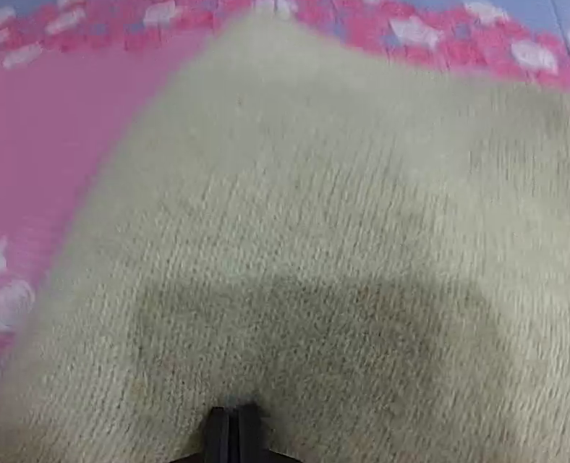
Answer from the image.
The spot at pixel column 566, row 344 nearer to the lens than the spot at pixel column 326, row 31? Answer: yep
